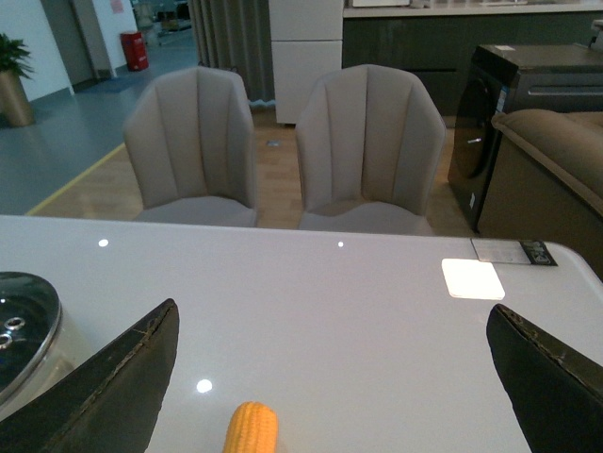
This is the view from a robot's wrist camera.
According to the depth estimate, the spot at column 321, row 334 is 544 mm from the camera.
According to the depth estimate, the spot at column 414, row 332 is 545 mm from the camera.
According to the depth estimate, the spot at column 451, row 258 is 686 mm from the camera.
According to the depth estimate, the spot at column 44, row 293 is 416 mm from the camera.
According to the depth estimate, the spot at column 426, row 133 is 1075 mm from the camera.
